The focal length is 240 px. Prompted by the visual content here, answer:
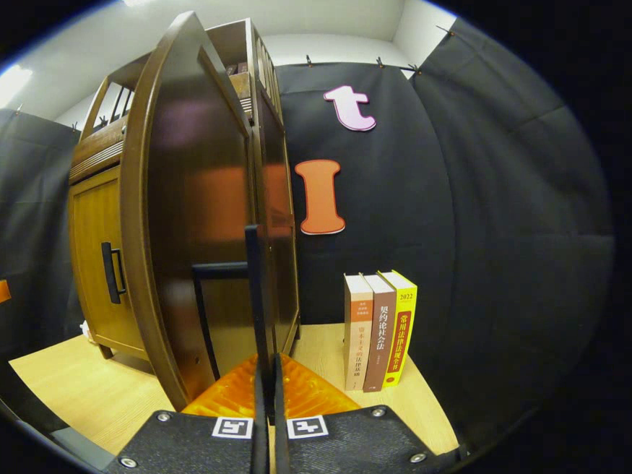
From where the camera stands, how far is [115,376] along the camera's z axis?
0.100 meters

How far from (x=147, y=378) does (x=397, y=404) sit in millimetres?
187

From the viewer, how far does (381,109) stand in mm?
257

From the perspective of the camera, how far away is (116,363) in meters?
0.119

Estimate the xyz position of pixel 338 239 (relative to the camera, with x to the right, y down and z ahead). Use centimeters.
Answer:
(2.6, 0.3, 26.0)

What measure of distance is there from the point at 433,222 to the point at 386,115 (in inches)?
6.44

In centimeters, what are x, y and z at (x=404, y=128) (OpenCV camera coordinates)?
(12.3, -15.8, 25.5)

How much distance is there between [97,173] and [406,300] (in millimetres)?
227

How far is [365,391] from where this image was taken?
0.120 metres

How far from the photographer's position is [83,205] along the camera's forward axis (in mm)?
109

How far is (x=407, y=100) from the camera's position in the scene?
255 millimetres

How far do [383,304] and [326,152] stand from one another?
21.0 centimetres

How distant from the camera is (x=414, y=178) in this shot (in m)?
0.255

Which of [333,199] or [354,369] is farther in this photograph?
[333,199]

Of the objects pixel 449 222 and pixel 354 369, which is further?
pixel 449 222

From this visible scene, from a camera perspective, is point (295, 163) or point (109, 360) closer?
point (109, 360)

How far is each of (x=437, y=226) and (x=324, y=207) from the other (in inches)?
5.50

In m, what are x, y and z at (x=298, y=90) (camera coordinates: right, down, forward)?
(-0.010, -0.227, 0.258)

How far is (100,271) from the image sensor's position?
0.362 feet

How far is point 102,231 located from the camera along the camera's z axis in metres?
0.109

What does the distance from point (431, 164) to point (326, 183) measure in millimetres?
140
